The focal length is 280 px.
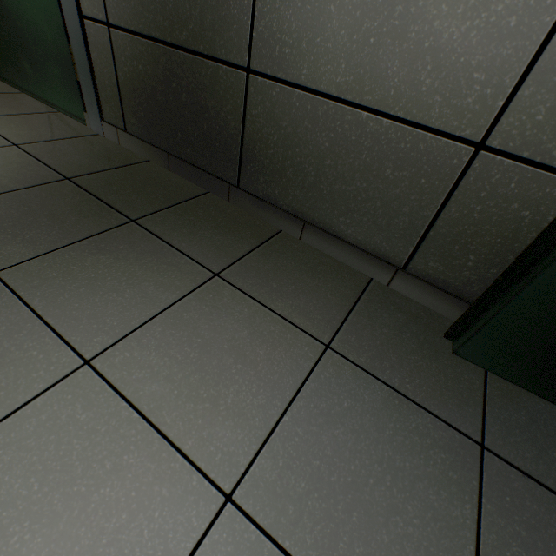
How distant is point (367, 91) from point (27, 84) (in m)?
2.62

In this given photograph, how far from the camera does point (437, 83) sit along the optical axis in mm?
843

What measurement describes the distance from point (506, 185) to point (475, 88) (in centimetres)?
30

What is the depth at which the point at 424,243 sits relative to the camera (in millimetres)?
1089

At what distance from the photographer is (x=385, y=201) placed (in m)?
1.09

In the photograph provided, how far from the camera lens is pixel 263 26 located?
1.03 m

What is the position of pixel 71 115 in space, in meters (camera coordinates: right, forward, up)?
(-1.49, 2.00, 1.17)

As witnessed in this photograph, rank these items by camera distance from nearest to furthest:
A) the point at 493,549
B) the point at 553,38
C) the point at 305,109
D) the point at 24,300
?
1. the point at 493,549
2. the point at 553,38
3. the point at 24,300
4. the point at 305,109

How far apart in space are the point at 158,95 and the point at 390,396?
5.76 feet

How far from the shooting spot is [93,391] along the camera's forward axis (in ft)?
2.30

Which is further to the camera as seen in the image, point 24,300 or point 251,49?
point 251,49

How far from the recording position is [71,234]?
111cm

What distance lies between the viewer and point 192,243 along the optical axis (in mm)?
1208

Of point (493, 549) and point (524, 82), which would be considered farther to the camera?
point (524, 82)

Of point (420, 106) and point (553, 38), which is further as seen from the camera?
point (420, 106)

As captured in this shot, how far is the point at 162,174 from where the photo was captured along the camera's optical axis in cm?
163

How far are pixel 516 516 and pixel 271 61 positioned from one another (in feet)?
5.21

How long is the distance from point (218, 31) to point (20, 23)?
5.56ft

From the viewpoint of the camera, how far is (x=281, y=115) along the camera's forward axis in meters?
1.15

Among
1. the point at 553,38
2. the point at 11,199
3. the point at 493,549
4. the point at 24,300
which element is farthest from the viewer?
the point at 11,199

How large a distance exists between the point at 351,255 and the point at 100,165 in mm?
1472

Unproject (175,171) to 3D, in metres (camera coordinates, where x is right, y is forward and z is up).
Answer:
(-0.61, 1.65, 0.63)

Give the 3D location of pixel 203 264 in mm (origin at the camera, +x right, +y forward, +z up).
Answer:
(-300, 1123, 54)
